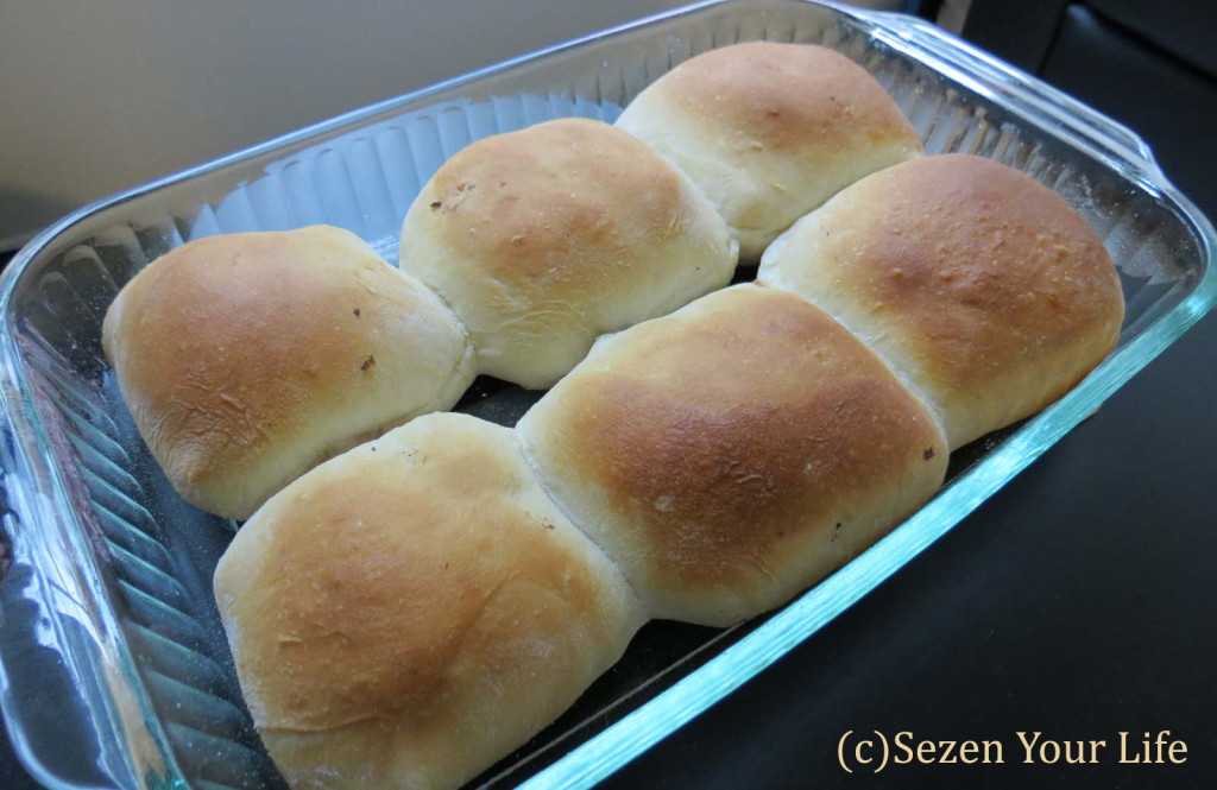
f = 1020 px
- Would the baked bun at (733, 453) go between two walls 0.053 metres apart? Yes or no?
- No
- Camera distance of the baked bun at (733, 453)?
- Roughly 0.23 metres
